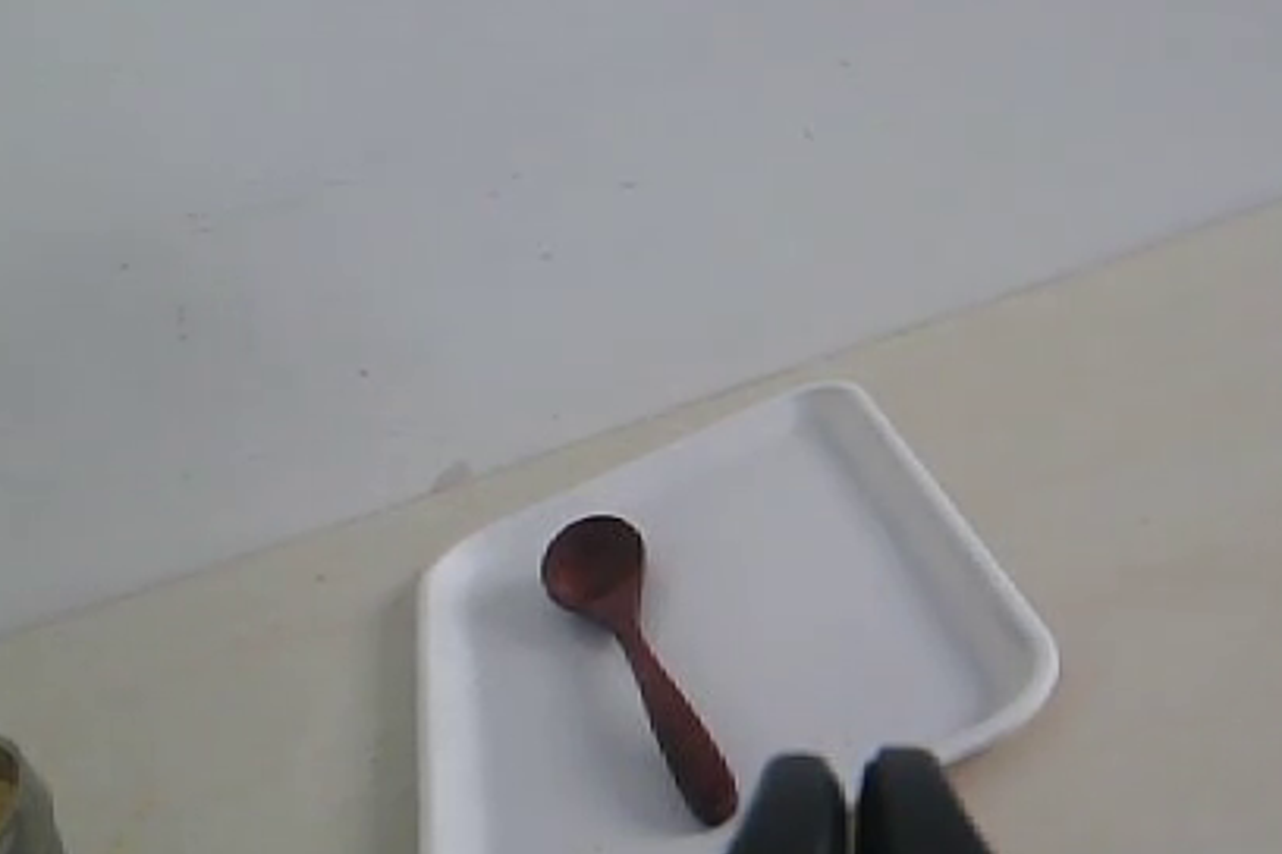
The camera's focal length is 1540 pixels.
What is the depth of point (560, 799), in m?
0.480
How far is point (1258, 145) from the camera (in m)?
0.658
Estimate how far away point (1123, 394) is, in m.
0.580
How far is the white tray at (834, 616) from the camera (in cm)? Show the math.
Actual size ~ 19.6 cm
Edges: (421, 789), (967, 526)
Apparent size = sqrt((967 - 421)**2 + (789 - 526)**2) = 606 px
Depth = focal length * actual size / apparent size = 1540 * 19.6 / 606 = 49.8 cm
